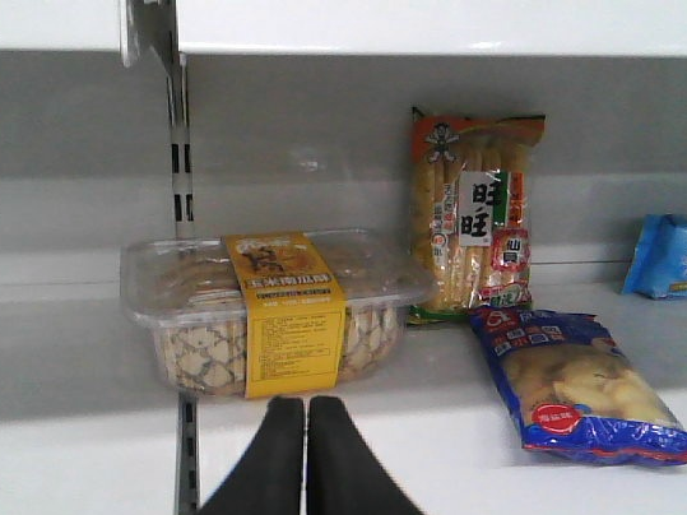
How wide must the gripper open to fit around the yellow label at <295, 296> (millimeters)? About 74 mm
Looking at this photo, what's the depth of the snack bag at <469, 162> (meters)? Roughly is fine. About 0.60 m
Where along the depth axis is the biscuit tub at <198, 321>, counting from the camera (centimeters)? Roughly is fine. About 45 cm
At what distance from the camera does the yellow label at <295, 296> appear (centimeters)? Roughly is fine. About 46 cm
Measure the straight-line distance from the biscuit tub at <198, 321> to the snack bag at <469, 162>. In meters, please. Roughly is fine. About 0.31 m
